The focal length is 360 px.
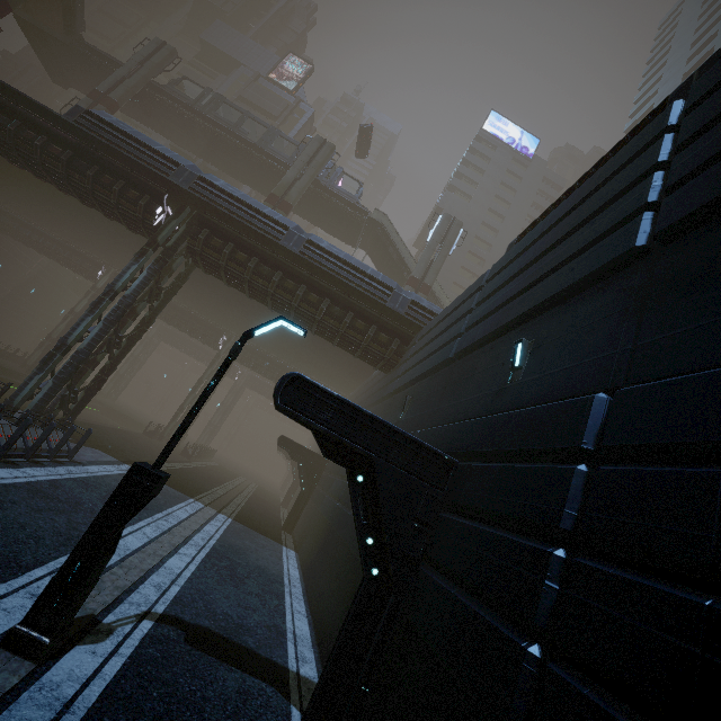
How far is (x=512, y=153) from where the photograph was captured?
59375mm

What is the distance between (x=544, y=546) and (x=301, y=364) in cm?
3140

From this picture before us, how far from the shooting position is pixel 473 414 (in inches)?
305

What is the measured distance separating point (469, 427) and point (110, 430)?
2637 centimetres

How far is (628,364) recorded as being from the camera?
4.50 metres

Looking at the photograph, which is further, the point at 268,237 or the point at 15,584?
the point at 268,237

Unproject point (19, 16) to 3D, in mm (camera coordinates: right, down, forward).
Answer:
(-30014, -30311, 31750)

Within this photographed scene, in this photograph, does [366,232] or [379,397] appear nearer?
[379,397]

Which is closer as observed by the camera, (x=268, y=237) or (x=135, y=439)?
(x=268, y=237)

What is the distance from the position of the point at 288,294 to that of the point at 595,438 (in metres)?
15.7

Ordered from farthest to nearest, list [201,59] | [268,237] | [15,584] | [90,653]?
1. [201,59]
2. [268,237]
3. [15,584]
4. [90,653]

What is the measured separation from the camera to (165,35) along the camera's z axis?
6475 cm

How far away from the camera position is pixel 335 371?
31078 millimetres

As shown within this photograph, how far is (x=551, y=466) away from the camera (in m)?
4.43

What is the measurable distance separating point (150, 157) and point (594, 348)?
20707 millimetres

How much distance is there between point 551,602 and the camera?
3.55 metres

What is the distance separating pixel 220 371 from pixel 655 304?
628 cm

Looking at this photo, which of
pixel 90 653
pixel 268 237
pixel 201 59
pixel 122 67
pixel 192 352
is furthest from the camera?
pixel 201 59

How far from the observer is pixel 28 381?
14602mm

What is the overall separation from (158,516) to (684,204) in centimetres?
1551

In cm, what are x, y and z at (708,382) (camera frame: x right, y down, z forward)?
(307, 19, 318)

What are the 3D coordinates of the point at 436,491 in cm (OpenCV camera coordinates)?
(136, 234, 643)

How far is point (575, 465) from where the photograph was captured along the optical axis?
4141 millimetres
